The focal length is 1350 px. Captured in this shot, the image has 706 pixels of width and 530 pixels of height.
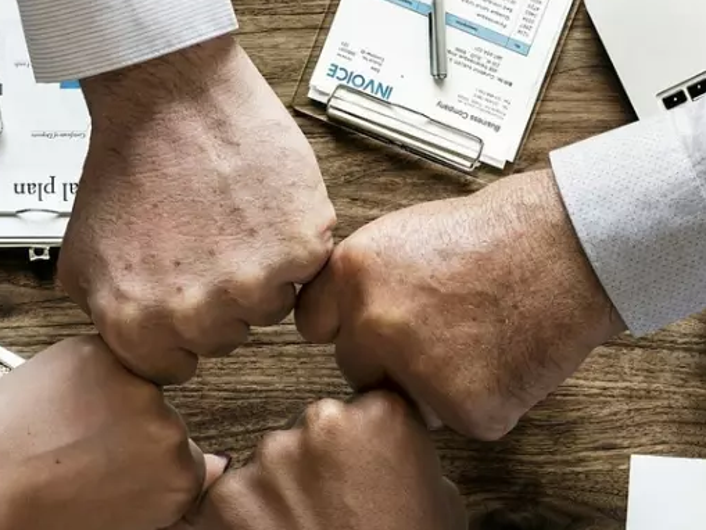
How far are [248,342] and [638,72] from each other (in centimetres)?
40

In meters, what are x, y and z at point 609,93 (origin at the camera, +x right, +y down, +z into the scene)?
(0.22, -0.15, 1.16)

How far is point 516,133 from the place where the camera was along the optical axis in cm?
115

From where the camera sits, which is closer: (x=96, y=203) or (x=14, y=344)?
(x=96, y=203)

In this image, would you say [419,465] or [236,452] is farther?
[236,452]

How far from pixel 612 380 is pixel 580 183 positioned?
0.91 ft

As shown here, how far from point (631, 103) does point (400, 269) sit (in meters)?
0.31

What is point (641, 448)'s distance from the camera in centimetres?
114

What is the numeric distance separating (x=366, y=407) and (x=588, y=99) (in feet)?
1.20

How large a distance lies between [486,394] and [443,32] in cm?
35

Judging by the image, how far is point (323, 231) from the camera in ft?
3.21

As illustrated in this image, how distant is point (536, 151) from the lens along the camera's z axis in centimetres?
116

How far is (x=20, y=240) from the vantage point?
1140 millimetres

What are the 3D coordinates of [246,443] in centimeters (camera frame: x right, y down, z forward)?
(-9, 15, 114)

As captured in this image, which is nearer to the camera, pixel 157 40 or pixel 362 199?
pixel 157 40

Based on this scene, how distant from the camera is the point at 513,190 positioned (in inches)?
37.3

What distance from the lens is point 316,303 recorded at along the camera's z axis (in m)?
1.00

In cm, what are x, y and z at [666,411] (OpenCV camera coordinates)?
(26, 12, 114)

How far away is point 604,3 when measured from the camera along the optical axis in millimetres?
1148

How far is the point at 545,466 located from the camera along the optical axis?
1.14 meters

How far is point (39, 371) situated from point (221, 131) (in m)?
0.22
